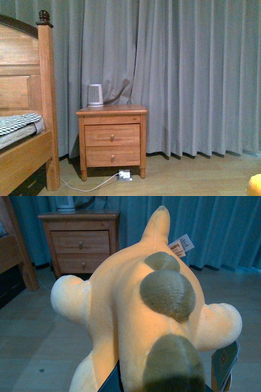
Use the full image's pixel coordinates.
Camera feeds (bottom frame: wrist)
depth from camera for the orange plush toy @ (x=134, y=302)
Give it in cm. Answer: 7.1 cm
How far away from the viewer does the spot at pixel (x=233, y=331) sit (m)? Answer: 0.137 m
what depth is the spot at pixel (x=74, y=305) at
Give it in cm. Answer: 13.8 cm
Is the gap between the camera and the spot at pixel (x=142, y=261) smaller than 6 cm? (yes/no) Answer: no
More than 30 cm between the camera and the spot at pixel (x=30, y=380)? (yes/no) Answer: yes
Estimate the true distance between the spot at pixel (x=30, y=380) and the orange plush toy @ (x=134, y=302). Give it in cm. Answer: 76.2 cm
